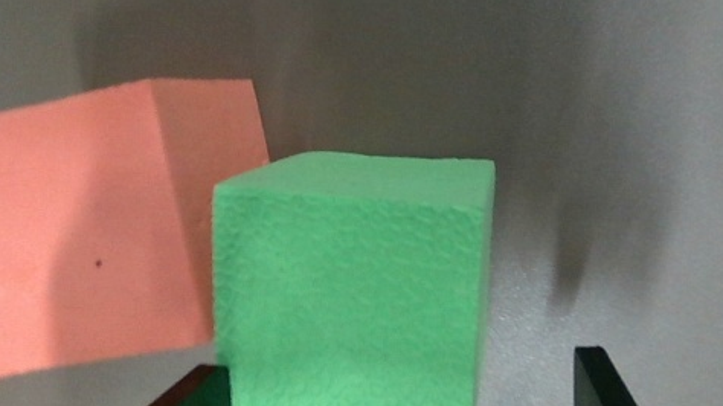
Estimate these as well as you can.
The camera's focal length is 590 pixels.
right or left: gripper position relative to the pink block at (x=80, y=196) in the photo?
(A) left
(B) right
(B)
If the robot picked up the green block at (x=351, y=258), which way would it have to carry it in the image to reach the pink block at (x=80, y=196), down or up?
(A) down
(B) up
(B)
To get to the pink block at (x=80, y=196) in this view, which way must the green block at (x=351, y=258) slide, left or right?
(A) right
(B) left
(B)
